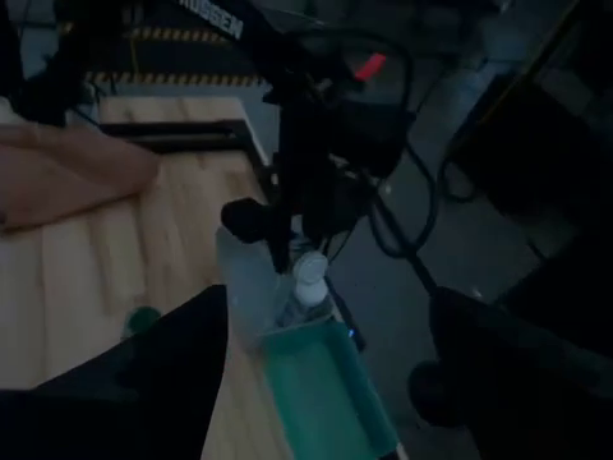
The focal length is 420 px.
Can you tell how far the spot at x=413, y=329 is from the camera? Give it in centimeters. approx. 178.2 centimeters
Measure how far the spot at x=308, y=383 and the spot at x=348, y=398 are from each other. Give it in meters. approx. 0.062 meters
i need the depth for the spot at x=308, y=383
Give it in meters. approx. 0.609 meters
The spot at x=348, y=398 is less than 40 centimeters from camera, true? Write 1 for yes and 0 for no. 0
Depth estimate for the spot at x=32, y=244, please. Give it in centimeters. approx. 61.9 centimeters
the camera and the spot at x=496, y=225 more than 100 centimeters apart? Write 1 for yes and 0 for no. 1
